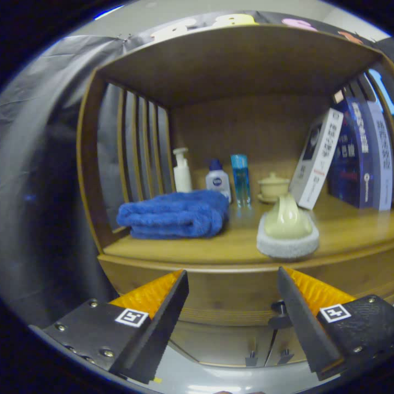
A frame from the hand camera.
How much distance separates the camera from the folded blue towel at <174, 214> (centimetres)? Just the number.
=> 25.4
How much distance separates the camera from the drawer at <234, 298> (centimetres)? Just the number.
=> 17.6
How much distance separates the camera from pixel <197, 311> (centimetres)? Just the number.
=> 19.5
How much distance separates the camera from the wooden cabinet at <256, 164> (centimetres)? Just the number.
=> 48.4
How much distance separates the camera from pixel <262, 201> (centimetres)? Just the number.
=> 41.5
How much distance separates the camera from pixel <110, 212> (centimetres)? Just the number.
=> 66.9
